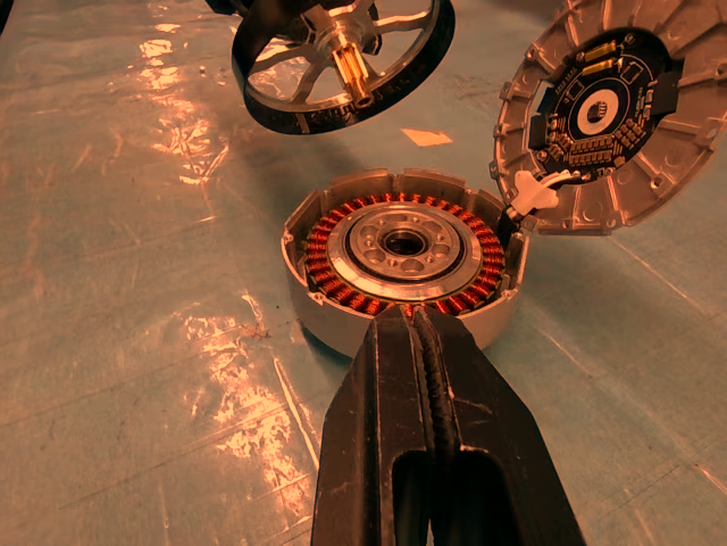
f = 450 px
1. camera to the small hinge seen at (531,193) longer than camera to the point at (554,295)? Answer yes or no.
No
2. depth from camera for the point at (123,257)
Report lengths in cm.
In this image, the depth of the point at (123,257) is roughly 20.8 centimeters.
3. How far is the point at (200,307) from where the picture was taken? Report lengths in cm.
The z-distance from the camera to the point at (200,307) is 18.6 centimeters.
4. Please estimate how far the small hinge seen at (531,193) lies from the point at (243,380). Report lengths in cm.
Taking depth into account, the small hinge seen at (531,193) and the point at (243,380) are 12.8 centimeters apart.
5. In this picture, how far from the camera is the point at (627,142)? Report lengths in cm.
The distance between the lens and the point at (627,142) is 14.4 centimeters.
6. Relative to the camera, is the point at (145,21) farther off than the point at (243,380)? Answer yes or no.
Yes
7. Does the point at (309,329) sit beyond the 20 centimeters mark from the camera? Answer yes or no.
No
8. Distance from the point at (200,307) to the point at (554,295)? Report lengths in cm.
The point at (554,295) and the point at (200,307) are 15.3 centimeters apart.
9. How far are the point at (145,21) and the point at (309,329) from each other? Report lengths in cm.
The Euclidean distance from the point at (145,21) to the point at (309,329) measures 47.6 centimeters.
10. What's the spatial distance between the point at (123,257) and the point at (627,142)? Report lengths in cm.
In the real scene, the point at (123,257) and the point at (627,142) are separated by 21.0 centimeters, point to point.
